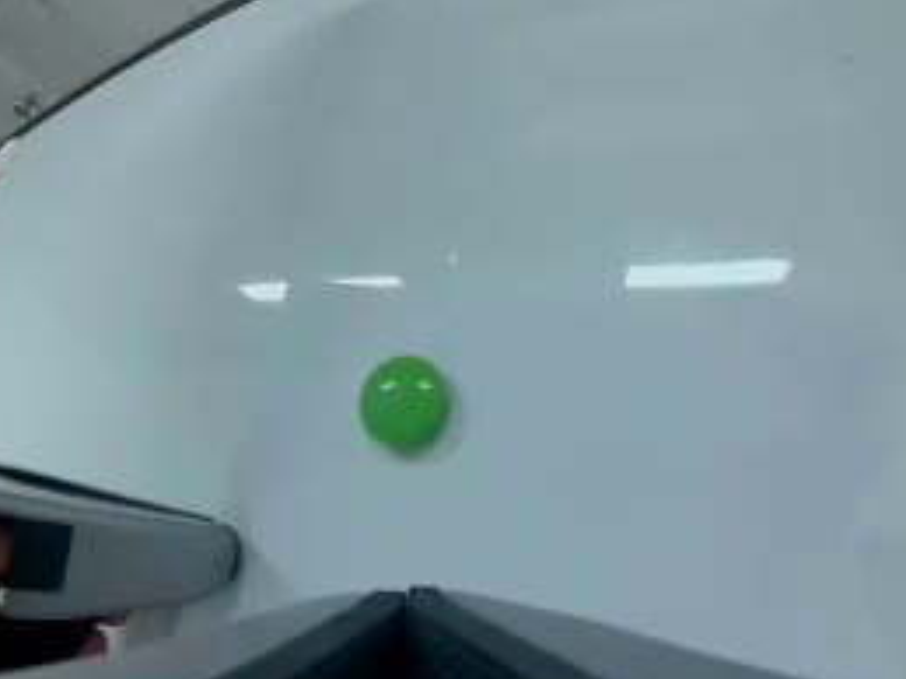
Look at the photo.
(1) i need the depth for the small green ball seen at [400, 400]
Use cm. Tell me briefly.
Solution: The distance from the camera to the small green ball seen at [400, 400] is 16.5 centimeters.
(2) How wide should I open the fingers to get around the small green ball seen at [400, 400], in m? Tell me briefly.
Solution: To grasp the small green ball seen at [400, 400], the gripper must open about 0.029 meters.
